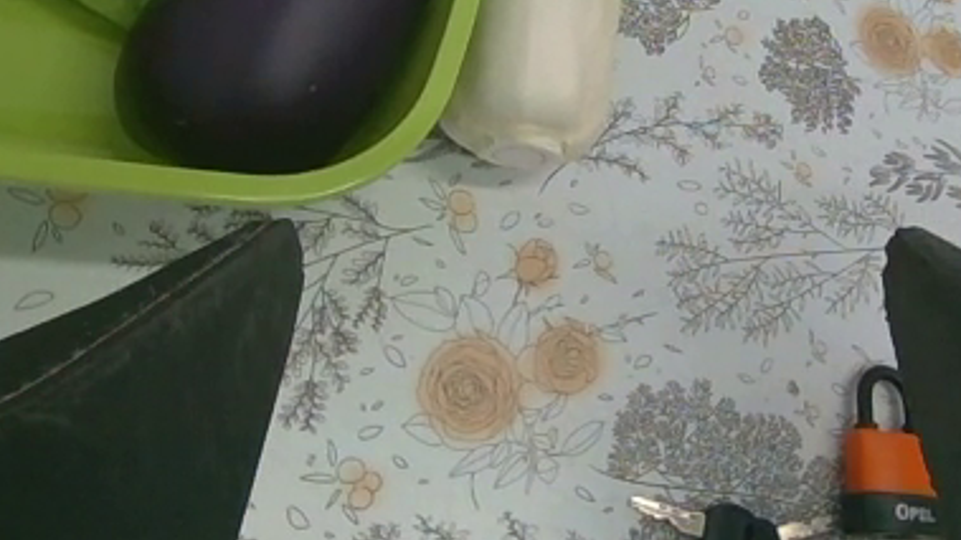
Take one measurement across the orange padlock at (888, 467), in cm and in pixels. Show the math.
Physical size ≈ 7.2 cm
Edge pixels: (888, 368), (888, 536)
Apparent size = 536 − 368 = 168 px
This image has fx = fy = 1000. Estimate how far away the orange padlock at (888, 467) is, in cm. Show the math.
Depth = focal length × physical size ÷ apparent size = 1000 × 7.2 ÷ 168 = 42.9 cm
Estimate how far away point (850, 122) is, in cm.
49.1
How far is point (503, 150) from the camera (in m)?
0.36
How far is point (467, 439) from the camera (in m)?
0.36
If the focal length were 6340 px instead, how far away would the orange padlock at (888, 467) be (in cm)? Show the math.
Depth = focal length × physical size ÷ apparent size = 6340 × 7.2 ÷ 168 = 271.7 cm
